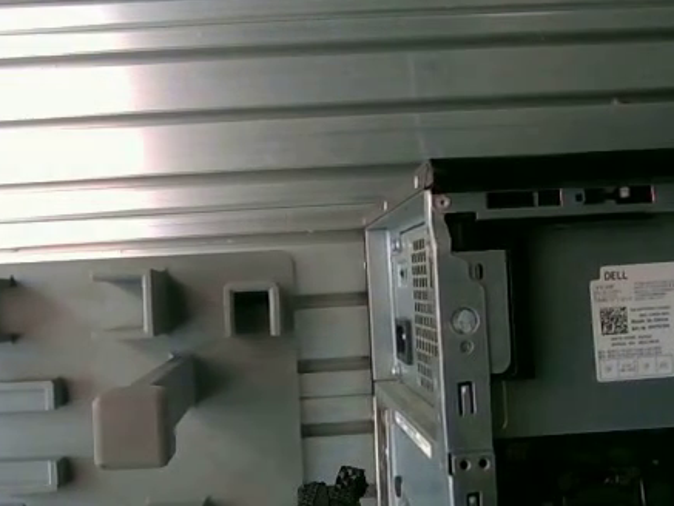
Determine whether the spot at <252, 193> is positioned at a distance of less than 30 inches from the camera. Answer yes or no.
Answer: Yes
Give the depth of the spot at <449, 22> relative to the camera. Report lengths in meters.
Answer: Somewhere near 0.397 meters.
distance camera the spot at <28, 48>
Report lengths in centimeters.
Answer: Depth: 37.1 centimeters.
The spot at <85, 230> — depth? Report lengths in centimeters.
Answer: Estimated at 36.8 centimeters.
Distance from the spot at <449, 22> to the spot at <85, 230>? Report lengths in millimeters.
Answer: It's about 264 millimeters.
